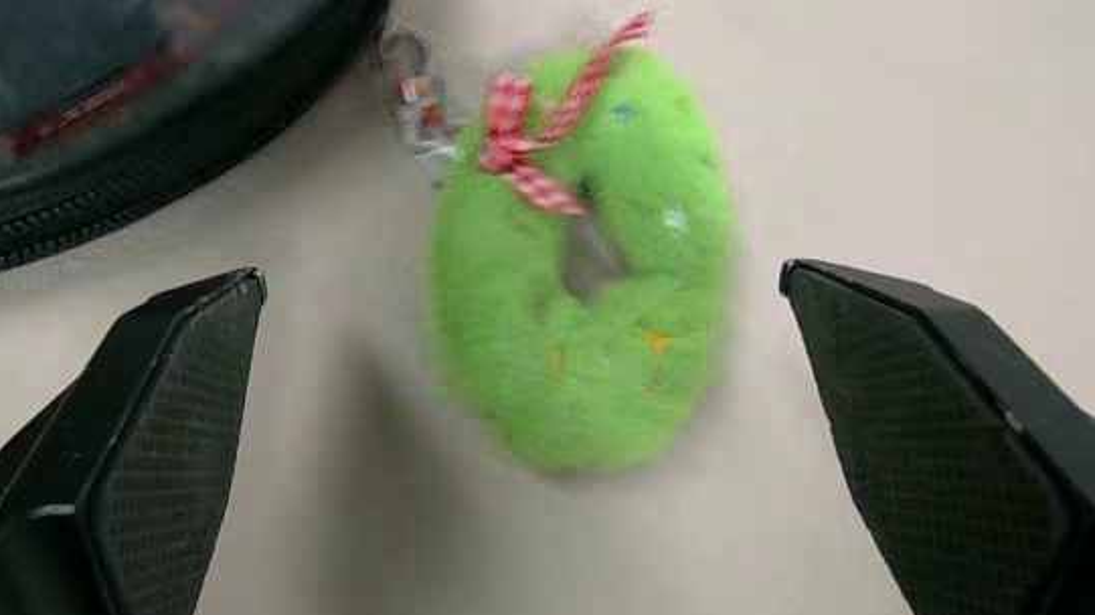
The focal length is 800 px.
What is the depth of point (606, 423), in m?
0.13
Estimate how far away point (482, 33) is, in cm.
17.8
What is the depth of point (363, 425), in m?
0.13
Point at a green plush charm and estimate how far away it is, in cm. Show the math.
Pixel: (583, 213)
Edge pixels: (555, 471), (603, 47)
Apparent size = √((603 - 555)² + (471 - 47)²) = 427 px
Actual size ≈ 8.2 cm
Depth = focal length × actual size / apparent size = 800 × 8.2 / 427 = 15.4 cm
